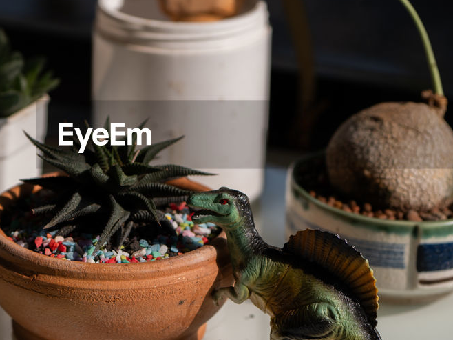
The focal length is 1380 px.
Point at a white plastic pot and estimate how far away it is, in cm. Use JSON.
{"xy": [188, 83], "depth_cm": 71.9}
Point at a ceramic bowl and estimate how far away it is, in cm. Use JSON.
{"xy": [412, 241], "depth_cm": 64.4}
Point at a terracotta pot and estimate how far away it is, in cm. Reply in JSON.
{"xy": [101, 294], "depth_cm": 58.6}
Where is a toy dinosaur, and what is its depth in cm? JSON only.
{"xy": [310, 298], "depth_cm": 58.6}
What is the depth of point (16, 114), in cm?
71.2
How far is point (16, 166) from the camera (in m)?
0.721
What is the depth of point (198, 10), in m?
0.765
